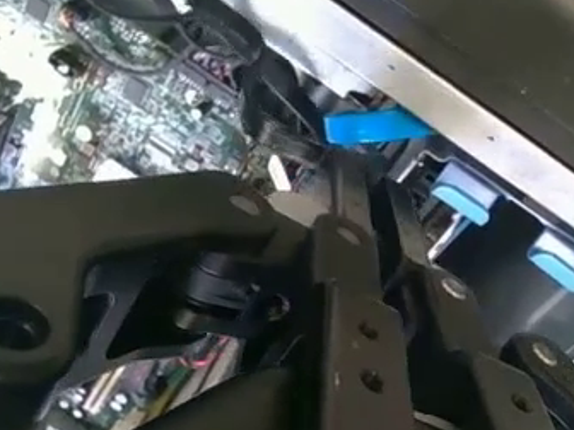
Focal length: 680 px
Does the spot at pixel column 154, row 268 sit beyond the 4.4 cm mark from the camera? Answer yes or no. Yes
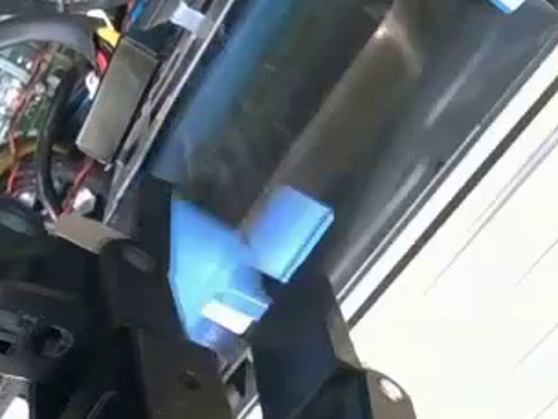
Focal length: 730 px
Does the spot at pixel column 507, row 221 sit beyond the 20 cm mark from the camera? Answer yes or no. Yes
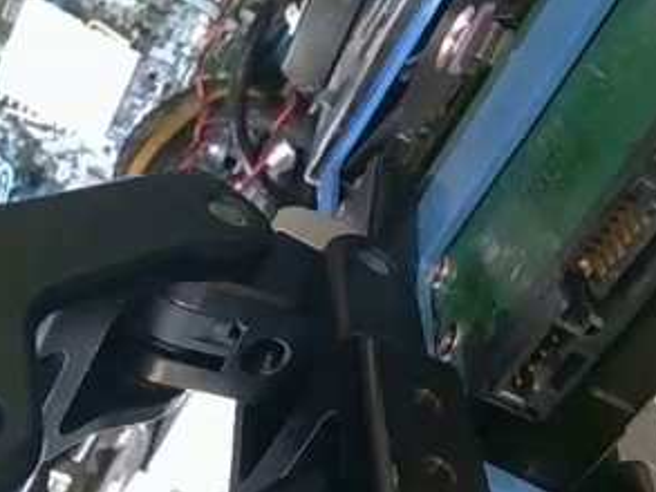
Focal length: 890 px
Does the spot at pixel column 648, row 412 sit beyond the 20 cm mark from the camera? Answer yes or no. No
